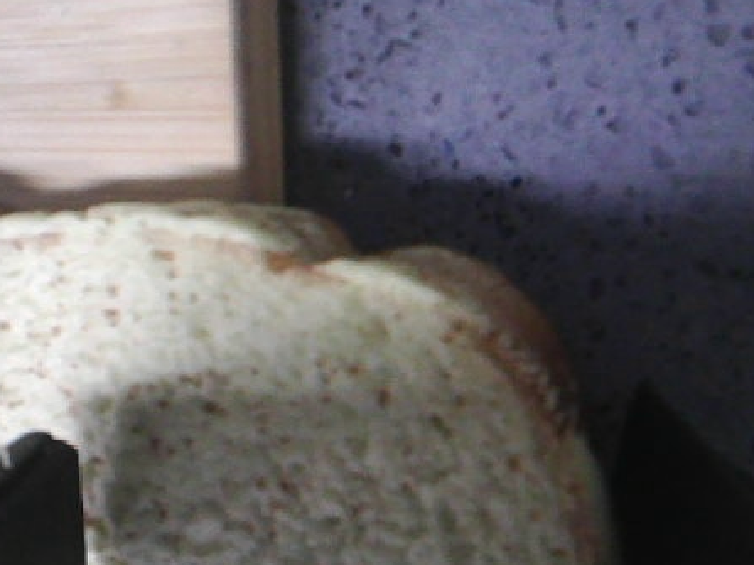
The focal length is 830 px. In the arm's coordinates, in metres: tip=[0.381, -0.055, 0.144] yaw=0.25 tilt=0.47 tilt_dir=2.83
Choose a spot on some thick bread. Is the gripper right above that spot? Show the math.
Thick bread: at (343, 484)
Spot straight below the gripper: (349, 483)
Gap right in the image ≈ -0.001 m
Gap up in the image ≈ -0.001 m
Image right, in the arm's axes = (cos(yaw), sin(yaw)) = (cos(0.25), sin(0.25)) = (0.969, 0.247)
Image up, in the arm's axes = (-sin(yaw), cos(yaw)) = (-0.247, 0.969)
Move = gap right · image right + gap up · image up = -0.001 · (0.969, 0.247) + (-0.001) · (-0.247, 0.969) = (-0.001, -0.001) m
New position = tip + move = (0.381, -0.055) + (-0.001, -0.001) = (0.380, -0.056) m
Length of the move = √((-0.001)² + (-0.001)²) = 0.001 m
Lined up (within 0.02 m)? 0.001 < 0.02, so yes
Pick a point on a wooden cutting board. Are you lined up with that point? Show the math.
Wooden cutting board: at (48, 41)
Spot straight below the gripper: (349, 483)
Gap right in the image ≈ -0.061 m
Gap up in the image ≈ 0.067 m
Image right, in the arm's axes = (cos(yaw), sin(yaw)) = (cos(0.25), sin(0.25)) = (0.969, 0.247)
Image up, in the arm's axes = (-sin(yaw), cos(yaw)) = (-0.247, 0.969)
Move = gap right · image right + gap up · image up = -0.061 · (0.969, 0.247) + 0.067 · (-0.247, 0.969) = (-0.076, 0.050) m
New position = tip + move = (0.381, -0.055) + (-0.076, 0.050) = (0.305, -0.005) m
Length of the move = √((-0.076)² + 0.050²) = 0.091 m
Lined up (within 0.02 m)? 0.091 ≥ 0.02, so no
